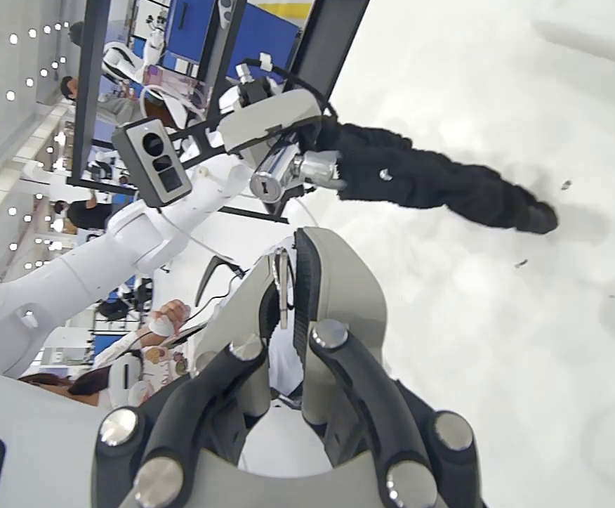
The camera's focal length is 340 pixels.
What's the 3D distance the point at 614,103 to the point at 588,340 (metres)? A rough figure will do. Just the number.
0.21

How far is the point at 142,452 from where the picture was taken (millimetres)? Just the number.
66

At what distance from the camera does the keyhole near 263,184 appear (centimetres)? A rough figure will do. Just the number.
18

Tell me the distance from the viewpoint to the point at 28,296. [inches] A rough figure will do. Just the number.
16

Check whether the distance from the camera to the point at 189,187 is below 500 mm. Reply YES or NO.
YES.

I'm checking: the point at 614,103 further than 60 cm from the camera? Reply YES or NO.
NO.

